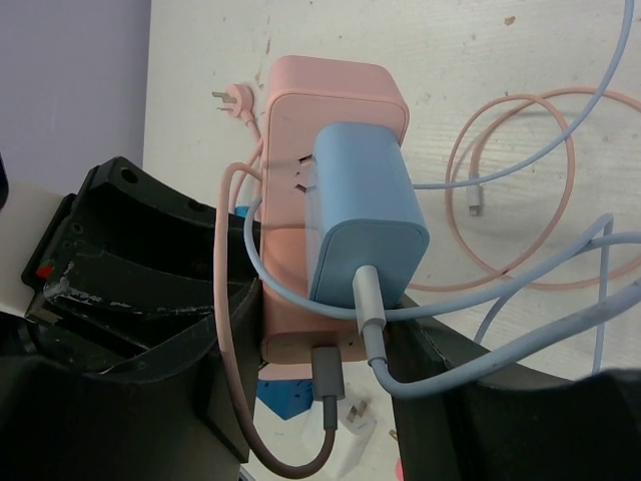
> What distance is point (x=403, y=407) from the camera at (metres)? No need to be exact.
0.11
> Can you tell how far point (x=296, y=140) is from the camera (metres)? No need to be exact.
0.12
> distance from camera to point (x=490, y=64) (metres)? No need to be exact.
0.26
